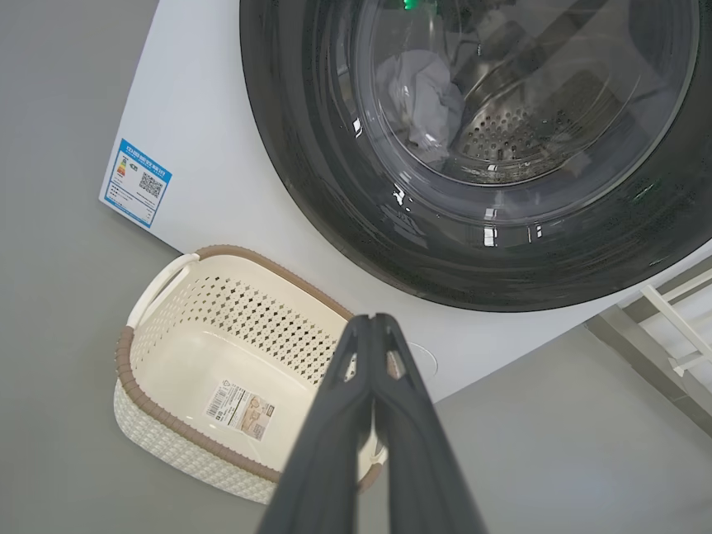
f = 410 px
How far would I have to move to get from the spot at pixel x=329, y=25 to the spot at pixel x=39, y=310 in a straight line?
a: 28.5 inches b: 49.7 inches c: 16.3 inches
c
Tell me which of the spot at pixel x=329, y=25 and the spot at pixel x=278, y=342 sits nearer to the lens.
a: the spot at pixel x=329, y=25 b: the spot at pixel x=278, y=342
a
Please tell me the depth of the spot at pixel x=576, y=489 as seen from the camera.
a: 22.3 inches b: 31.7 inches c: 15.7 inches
b
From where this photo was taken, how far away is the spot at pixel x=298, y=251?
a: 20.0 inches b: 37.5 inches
a
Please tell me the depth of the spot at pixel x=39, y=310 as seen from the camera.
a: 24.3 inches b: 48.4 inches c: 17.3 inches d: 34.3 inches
c
